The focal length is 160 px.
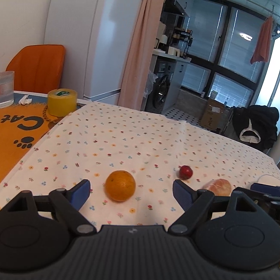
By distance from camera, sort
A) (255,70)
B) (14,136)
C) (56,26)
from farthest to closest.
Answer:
1. (255,70)
2. (56,26)
3. (14,136)

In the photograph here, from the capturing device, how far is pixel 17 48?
70.5 centimetres

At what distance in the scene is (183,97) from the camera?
2671 mm

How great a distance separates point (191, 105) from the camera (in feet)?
8.692

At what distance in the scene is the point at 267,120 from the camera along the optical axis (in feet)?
3.030

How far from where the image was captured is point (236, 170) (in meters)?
0.339

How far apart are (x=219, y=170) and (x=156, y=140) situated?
0.525 ft

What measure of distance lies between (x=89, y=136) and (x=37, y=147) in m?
0.109

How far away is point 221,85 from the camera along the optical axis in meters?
2.378

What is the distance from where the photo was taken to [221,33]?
198.6cm

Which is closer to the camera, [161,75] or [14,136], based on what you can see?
[14,136]

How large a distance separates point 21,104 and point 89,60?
0.515 meters

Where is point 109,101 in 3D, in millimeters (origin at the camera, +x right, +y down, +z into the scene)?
(-209, -268, 1076)

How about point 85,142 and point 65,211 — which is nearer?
point 65,211

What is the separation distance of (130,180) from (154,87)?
1.550 m

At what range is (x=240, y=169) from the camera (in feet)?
1.140

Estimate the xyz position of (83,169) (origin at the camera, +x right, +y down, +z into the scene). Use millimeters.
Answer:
(-87, 46, 237)

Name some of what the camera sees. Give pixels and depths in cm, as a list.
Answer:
- orange chair [37,64]: 75.6 cm
- orange cat mat [4,134]: 25.5 cm
- yellow tape roll [62,102]: 34.4 cm
